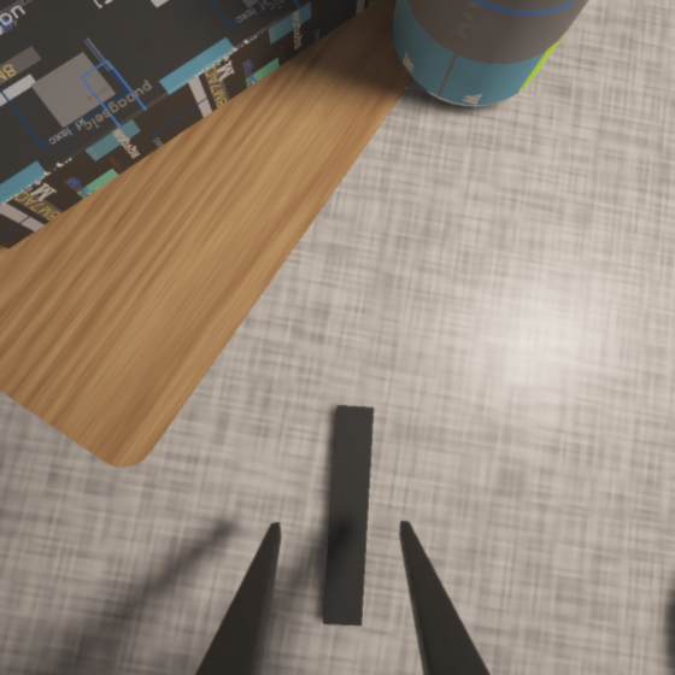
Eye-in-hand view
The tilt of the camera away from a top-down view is 7 degrees.
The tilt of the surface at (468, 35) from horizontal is 90 degrees.
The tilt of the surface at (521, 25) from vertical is 0 degrees.
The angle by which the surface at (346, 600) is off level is 0 degrees.
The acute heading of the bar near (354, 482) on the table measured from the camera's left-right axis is 86 degrees.
